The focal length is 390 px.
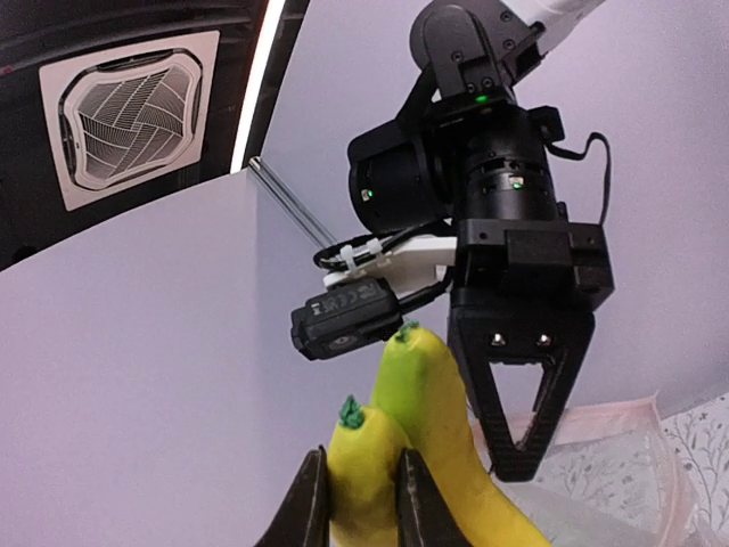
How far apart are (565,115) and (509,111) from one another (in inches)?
12.54

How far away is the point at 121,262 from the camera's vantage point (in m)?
0.669

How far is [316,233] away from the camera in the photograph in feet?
2.857

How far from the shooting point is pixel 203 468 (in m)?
0.534

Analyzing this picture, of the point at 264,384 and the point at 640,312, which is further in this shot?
the point at 264,384

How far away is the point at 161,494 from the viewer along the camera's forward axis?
484mm

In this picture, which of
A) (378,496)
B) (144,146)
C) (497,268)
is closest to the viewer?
(378,496)

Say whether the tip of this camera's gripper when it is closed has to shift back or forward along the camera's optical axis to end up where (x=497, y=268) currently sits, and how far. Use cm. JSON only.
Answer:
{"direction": "forward", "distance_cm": 6.0}

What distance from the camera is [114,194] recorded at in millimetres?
2042

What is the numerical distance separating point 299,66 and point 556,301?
0.742m

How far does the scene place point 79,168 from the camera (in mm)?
1655

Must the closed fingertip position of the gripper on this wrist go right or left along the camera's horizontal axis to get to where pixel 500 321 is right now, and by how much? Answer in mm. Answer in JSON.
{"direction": "right", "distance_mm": 59}

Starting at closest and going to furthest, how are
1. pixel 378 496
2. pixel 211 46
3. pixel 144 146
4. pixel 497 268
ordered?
pixel 378 496 → pixel 497 268 → pixel 211 46 → pixel 144 146

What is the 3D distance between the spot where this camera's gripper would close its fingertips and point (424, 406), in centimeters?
2.3

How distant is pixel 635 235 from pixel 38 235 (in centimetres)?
273.8

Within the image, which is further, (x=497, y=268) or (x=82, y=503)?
(x=82, y=503)

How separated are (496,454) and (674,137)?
17.80 inches

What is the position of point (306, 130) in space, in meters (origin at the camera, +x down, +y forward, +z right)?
(-0.294, 0.784, -0.115)

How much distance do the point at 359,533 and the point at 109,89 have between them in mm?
1996

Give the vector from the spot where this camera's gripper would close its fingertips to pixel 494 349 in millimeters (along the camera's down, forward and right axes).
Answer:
(-17, 65, 57)

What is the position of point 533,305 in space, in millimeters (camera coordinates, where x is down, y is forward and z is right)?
(16, 156, 74)

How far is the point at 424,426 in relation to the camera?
96mm

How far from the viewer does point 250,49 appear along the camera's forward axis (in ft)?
6.187

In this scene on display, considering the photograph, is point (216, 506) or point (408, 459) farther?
point (216, 506)

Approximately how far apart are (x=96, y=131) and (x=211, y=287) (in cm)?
150.8

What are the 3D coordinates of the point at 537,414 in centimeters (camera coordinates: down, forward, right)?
(6.3, 15.0, 7.7)

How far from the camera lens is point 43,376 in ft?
1.626
